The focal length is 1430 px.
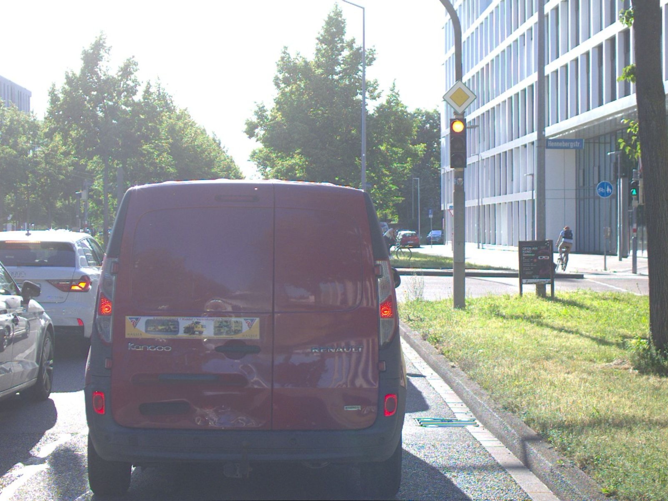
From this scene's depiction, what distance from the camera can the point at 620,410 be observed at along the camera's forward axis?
35.3ft

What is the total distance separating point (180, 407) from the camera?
7555 mm

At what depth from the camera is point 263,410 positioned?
7.44 metres

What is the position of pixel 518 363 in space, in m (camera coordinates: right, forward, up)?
(1.87, 14.55, -1.14)

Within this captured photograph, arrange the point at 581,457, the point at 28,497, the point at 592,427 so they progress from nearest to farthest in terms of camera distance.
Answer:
1. the point at 28,497
2. the point at 581,457
3. the point at 592,427

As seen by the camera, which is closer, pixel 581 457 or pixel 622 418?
pixel 581 457

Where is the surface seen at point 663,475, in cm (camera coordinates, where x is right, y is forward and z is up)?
(184, 801, -125)

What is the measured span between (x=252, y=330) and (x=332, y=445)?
2.38ft

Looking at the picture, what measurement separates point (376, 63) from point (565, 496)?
6026 centimetres

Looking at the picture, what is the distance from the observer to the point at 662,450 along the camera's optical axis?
29.3ft

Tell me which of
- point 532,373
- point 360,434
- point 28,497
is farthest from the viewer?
point 532,373

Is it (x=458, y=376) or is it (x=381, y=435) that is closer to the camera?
(x=381, y=435)

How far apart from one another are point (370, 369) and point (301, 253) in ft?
2.33

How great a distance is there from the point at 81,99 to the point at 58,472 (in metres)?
59.9

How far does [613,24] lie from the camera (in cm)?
6769

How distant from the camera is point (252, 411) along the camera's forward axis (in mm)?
7463

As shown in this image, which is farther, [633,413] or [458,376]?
[458,376]

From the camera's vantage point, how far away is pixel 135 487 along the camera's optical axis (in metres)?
7.94

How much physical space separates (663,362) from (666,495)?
6.32 metres

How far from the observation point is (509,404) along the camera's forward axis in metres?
11.5

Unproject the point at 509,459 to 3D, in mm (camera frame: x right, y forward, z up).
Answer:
(1190, 9743, -1406)

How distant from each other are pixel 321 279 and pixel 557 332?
11673mm

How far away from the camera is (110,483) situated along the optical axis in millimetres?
7785
